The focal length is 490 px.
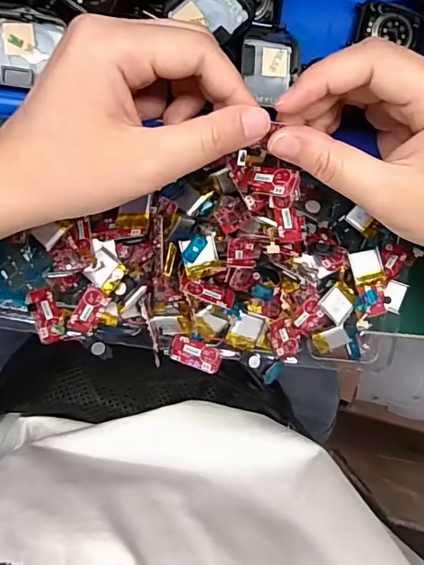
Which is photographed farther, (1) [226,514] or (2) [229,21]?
(1) [226,514]

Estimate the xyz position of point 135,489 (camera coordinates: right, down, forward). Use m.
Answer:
(-0.044, 0.120, 0.301)

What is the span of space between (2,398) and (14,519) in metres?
0.15

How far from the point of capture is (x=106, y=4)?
0.737 feet

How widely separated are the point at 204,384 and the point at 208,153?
23.7cm

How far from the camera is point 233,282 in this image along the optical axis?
0.904ft

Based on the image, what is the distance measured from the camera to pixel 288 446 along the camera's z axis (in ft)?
1.13

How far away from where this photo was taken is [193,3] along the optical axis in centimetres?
24.6

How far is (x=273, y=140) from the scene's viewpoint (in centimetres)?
20.0

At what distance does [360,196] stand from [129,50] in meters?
0.11

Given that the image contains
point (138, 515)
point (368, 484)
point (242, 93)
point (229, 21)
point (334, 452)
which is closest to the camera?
point (242, 93)

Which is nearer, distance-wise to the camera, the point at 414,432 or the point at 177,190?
the point at 177,190

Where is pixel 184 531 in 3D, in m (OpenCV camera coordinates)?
(-0.014, 0.133, 0.278)

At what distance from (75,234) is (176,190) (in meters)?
0.06

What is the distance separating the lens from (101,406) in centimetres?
36.9

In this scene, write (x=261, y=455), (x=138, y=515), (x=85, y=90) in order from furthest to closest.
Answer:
(x=261, y=455) > (x=138, y=515) > (x=85, y=90)

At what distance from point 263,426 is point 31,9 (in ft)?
0.96

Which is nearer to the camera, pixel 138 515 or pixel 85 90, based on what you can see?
pixel 85 90

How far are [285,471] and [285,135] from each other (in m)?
0.23

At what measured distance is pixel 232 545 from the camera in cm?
27.4

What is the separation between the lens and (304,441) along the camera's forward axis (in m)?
0.35

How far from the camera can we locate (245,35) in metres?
0.25

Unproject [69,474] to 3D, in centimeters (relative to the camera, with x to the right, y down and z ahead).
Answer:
(-8.3, 11.1, 30.1)
